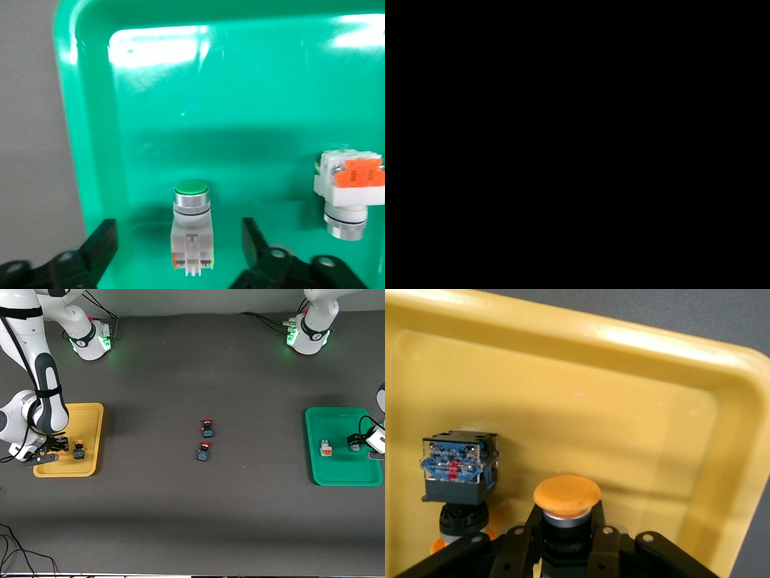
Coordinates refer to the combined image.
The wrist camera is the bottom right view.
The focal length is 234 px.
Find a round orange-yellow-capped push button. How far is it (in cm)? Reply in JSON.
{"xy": [567, 497], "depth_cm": 12.8}
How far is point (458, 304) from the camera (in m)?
0.118
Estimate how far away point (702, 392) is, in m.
0.152
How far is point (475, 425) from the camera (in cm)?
15.9
